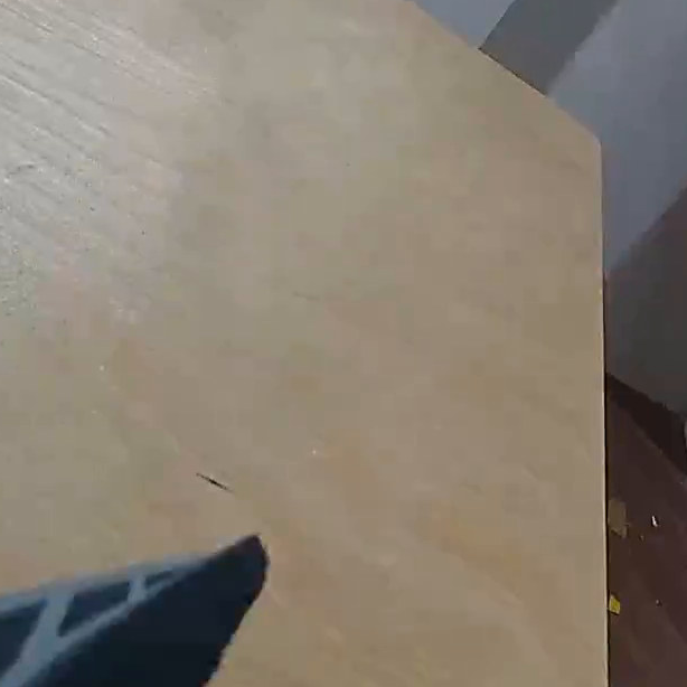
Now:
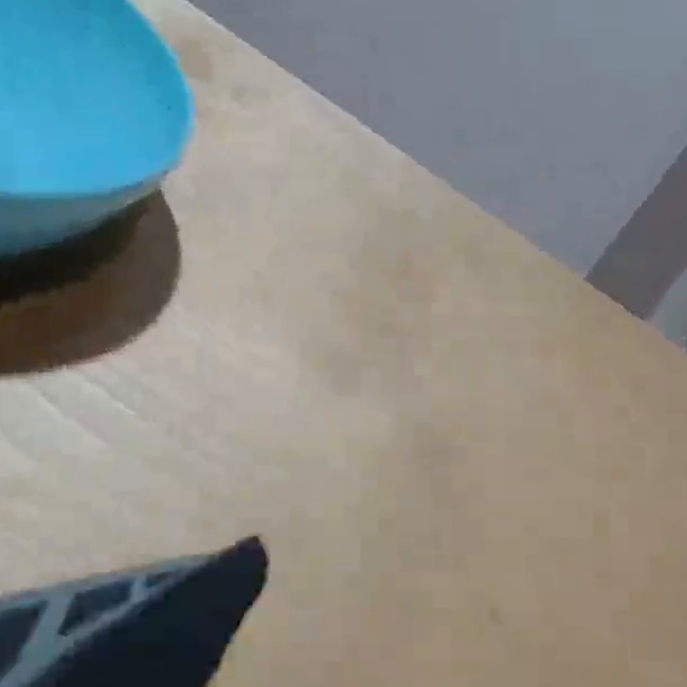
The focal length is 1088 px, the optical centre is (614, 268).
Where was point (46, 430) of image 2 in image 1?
out of view
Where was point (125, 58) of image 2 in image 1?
out of view
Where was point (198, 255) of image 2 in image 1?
out of view
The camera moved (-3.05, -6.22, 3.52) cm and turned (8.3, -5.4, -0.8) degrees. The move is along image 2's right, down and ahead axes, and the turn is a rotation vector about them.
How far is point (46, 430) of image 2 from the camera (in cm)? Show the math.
In image 1: out of view, so can't triangulate
Depth ≈ 27.0 cm
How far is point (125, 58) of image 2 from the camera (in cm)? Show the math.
In image 1: out of view, so can't triangulate
Depth ≈ 36.6 cm
